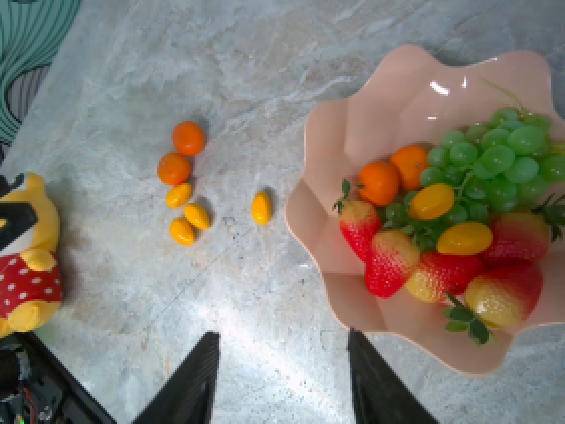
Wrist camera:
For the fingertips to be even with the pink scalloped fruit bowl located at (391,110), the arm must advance 200 mm.
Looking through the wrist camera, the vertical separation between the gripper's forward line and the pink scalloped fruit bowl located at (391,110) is 61 mm up.
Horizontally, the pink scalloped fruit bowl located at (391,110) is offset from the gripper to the right.
